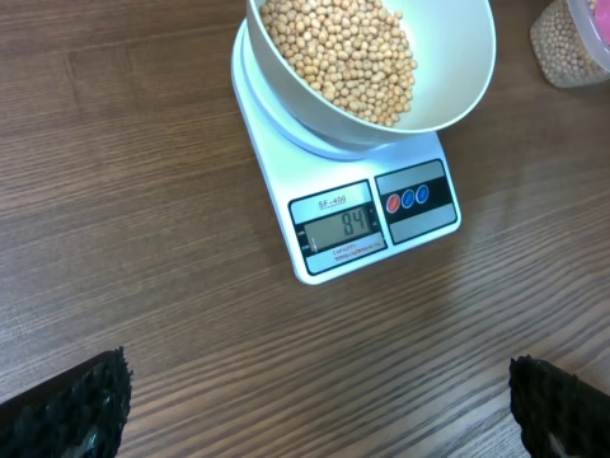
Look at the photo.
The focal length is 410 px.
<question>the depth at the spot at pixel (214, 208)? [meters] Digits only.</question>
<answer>0.294</answer>
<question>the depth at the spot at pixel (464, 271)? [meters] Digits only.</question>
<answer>0.345</answer>
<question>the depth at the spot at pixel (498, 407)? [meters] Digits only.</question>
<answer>0.332</answer>
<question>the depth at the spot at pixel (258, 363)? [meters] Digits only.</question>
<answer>0.283</answer>
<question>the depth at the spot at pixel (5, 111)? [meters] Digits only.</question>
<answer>0.268</answer>
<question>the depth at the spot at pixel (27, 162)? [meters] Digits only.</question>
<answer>0.266</answer>
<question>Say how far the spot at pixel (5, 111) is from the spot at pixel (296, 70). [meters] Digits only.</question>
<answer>0.184</answer>
